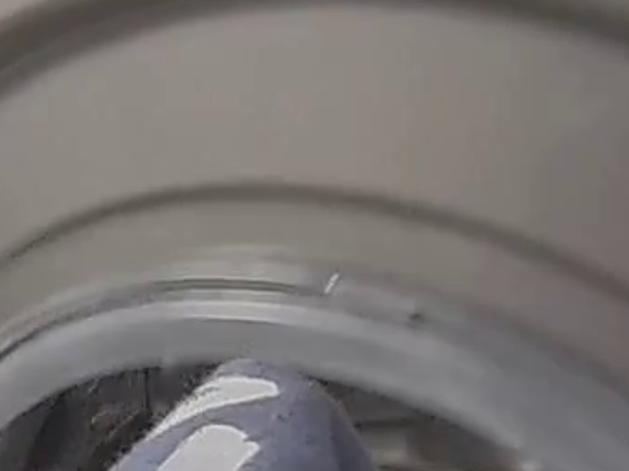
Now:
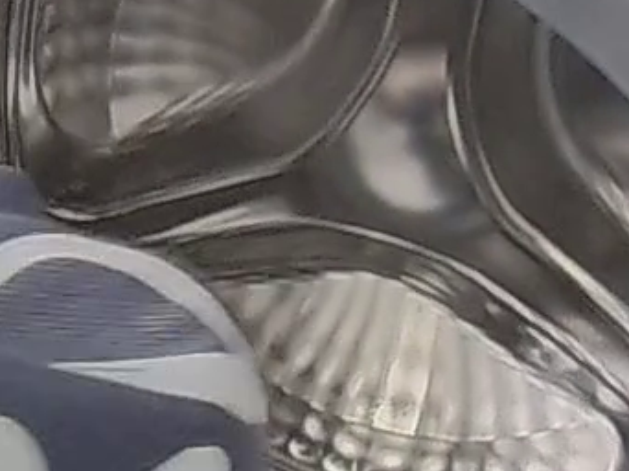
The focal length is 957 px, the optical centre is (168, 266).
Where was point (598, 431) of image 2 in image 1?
out of view
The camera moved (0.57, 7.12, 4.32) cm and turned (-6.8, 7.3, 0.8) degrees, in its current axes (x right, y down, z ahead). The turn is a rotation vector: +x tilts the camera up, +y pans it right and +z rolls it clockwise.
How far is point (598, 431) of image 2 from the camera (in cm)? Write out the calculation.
In image 1: out of view, so can't triangulate
Depth ≈ 48.9 cm
